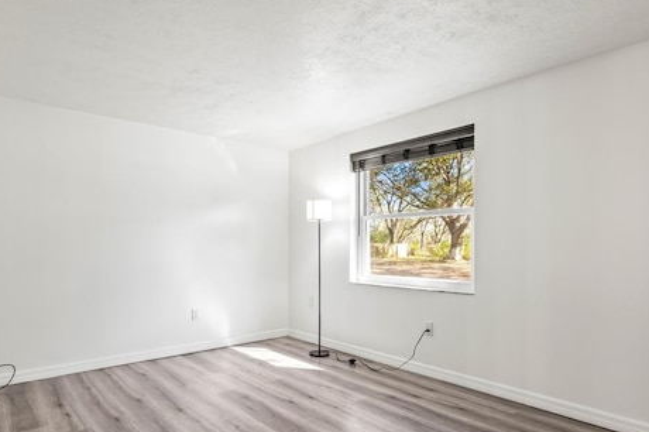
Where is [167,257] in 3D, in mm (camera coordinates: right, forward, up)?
(-1551, 4089, -418)

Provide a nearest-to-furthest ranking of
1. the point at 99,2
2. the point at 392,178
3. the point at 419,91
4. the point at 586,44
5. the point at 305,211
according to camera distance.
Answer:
the point at 99,2 < the point at 586,44 < the point at 419,91 < the point at 392,178 < the point at 305,211

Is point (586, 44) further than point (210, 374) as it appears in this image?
No

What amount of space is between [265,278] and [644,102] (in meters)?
3.70

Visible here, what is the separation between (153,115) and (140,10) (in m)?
1.71

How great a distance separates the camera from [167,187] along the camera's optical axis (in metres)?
4.14

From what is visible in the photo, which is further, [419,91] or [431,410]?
[419,91]

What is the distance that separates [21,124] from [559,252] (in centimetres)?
413

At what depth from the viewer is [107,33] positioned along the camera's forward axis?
2.40m

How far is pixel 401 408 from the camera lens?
9.01 ft

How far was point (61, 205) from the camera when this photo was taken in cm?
352

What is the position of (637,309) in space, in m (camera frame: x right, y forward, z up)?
(1.80, 2.41, -0.55)

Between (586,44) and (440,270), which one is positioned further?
(440,270)

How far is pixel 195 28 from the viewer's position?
93.3 inches

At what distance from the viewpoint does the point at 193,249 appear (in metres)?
4.28

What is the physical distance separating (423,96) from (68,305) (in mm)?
3405

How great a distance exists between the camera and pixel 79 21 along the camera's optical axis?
2.28m

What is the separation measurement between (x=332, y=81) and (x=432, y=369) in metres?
2.40

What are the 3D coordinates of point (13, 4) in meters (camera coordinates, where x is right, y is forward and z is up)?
(-1.53, 2.12, 1.03)

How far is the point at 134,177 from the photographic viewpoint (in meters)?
3.94

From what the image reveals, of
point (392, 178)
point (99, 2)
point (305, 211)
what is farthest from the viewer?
point (305, 211)

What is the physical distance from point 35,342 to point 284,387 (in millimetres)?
2067

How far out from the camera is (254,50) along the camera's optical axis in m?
2.60
